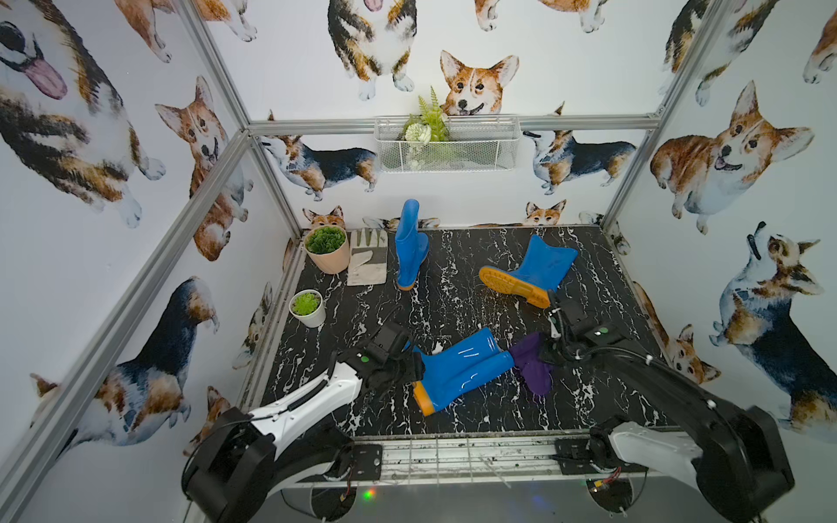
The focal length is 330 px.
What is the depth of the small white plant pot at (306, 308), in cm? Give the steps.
Opposite edges: (287, 308), (325, 308)
Real span ≈ 10.3 cm
Span in pixels = 325 − 287 = 38 px
Depth = focal length × real span ÷ span in pixels = 330 × 10.3 ÷ 38 = 89.4 cm
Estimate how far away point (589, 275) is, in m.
1.103
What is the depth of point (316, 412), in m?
0.506
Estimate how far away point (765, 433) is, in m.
0.416
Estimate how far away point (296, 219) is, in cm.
122.3
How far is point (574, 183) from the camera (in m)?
1.138
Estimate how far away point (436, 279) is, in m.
1.098
